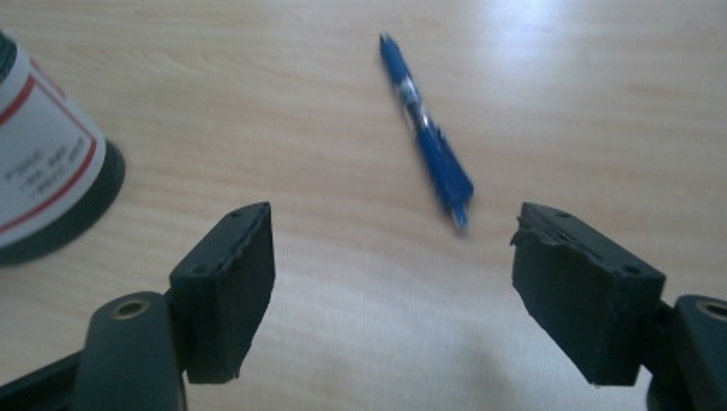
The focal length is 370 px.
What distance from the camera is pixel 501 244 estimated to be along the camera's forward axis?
152 mm

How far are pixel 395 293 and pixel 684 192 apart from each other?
0.129 meters

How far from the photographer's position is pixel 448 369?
127 mm

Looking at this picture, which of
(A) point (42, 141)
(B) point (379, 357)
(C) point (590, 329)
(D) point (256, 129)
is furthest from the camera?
(D) point (256, 129)

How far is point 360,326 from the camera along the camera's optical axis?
13.9 centimetres

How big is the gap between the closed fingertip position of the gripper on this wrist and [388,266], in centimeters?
4.3

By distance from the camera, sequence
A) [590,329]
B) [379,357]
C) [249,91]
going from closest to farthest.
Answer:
[590,329] → [379,357] → [249,91]

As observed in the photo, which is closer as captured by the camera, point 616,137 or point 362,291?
point 362,291

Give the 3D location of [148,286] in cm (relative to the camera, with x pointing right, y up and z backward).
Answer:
(-9.2, -3.5, -15.9)

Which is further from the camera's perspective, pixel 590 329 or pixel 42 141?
pixel 42 141

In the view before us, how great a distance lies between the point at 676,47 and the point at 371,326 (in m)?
0.228

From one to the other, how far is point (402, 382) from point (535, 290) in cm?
6.1

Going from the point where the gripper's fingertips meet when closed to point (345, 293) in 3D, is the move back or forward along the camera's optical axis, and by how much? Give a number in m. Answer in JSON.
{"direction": "forward", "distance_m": 0.035}

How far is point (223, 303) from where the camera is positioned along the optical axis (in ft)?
0.225

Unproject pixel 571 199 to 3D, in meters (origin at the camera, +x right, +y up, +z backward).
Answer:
(0.090, 0.003, -0.159)

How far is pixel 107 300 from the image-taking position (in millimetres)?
158

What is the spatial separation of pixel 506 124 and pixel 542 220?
11.2 centimetres

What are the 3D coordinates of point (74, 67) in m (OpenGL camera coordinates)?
(-0.211, 0.102, -0.271)

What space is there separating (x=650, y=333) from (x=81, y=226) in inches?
8.50

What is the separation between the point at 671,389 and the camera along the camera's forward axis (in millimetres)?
61

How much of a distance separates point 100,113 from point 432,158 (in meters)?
0.212

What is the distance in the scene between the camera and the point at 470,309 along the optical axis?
0.138 meters

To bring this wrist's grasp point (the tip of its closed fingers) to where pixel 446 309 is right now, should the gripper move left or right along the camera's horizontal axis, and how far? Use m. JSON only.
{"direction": "right", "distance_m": 0.023}

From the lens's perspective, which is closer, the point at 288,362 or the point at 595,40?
the point at 288,362

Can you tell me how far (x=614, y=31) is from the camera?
0.724ft

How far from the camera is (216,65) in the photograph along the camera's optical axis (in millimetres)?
249

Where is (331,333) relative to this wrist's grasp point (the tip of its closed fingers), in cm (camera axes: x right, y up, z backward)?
(-2.0, -3.9, -2.6)
